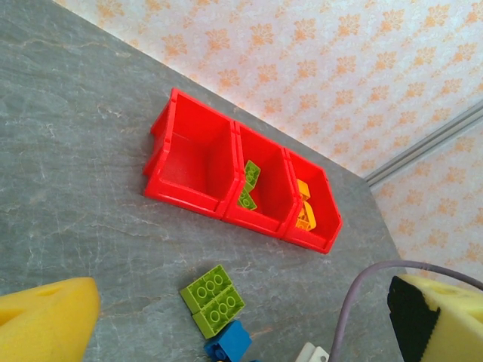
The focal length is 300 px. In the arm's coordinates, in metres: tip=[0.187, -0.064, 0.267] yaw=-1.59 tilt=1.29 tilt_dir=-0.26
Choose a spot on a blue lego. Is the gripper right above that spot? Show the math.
Blue lego: pixel (227, 347)
Spot straight below the gripper: below the picture
Offset right in the picture ≈ 0.156 m
Offset up in the picture ≈ 0.052 m
Picture right, in the arm's axes = (cos(yaw), sin(yaw)) = (cos(-1.59), sin(-1.59)) = (-0.019, -1.000)
Picture up, in the arm's axes = (-sin(yaw), cos(yaw)) = (1.000, -0.019)
Move = offset right * picture right + offset up * picture up = 0.156 * (-0.019, -1.000) + 0.052 * (1.000, -0.019) = (0.049, -0.157) m
New position = tip + move = (0.187, -0.064) + (0.049, -0.157) = (0.236, -0.221) m
Length of the move = sqrt(0.049^2 + (-0.157)^2) = 0.164 m
Lined up (within 0.02 m)? 0.164 >= 0.02, so no
